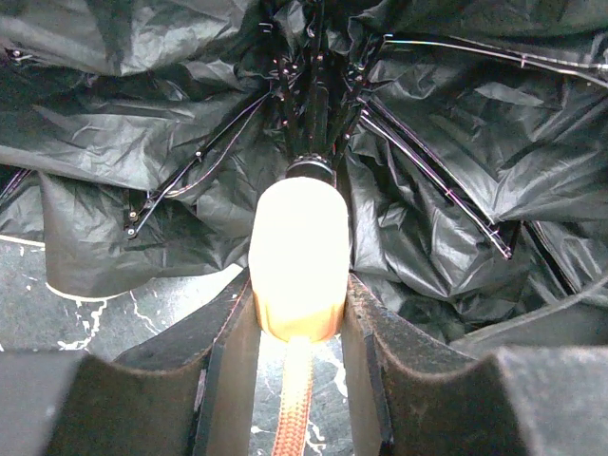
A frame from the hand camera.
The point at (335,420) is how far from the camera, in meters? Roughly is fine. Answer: 0.31 m
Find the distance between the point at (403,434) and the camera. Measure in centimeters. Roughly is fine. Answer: 6 cm
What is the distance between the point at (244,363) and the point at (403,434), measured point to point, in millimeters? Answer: 58 mm
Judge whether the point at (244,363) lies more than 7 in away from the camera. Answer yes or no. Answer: no
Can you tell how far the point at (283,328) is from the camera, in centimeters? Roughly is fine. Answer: 12 cm
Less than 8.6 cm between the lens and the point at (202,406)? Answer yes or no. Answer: yes
